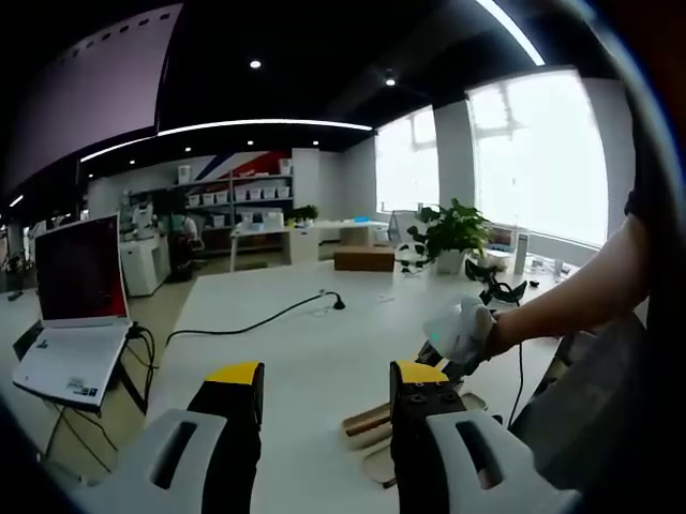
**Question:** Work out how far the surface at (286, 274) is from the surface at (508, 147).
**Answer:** 3.35 metres.

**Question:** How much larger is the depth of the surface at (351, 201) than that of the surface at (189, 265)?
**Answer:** 2.64 metres.

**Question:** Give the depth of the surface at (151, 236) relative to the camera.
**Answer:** 3.20 metres.

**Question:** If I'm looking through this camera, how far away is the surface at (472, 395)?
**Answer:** 0.31 metres.

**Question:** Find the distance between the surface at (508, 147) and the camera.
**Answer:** 2.20 metres.

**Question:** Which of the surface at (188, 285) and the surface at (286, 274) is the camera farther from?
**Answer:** The surface at (188, 285).

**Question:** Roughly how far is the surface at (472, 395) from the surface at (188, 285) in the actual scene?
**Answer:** 4.02 metres.

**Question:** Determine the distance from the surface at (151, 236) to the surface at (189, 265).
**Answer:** 1.07 metres.

